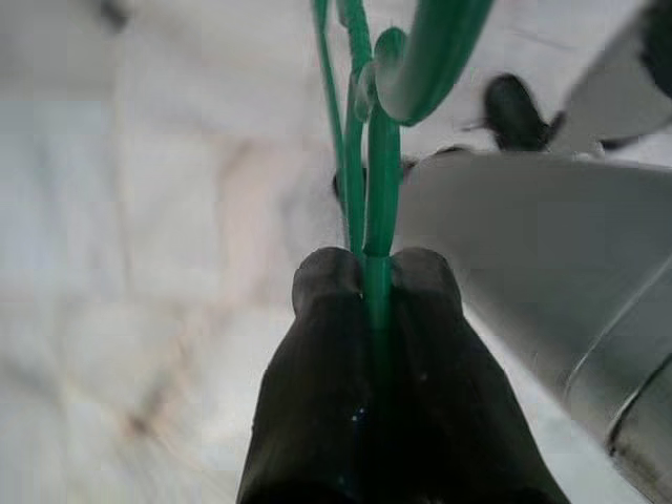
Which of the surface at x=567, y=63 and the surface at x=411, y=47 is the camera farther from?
surface at x=567, y=63
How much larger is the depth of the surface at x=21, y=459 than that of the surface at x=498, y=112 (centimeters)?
10.6
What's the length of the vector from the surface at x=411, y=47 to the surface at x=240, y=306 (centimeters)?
59.9
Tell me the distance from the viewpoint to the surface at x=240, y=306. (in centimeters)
63.3
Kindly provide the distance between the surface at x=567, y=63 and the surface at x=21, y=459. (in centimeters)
103.9
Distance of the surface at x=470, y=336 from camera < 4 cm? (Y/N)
N
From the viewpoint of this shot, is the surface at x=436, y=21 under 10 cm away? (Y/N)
Y
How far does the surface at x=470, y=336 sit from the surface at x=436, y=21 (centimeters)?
4.9
